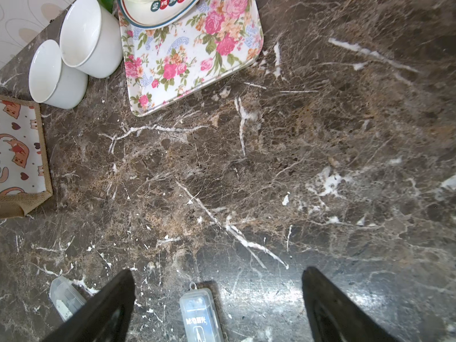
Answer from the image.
Getting the TCP in line with the plate at pixel (178,57) takes 6.1 centimeters to the left and 9.9 centimeters up.
The fingertips would draw even with the plate at pixel (178,57) after a forward move of 25.8 centimeters.
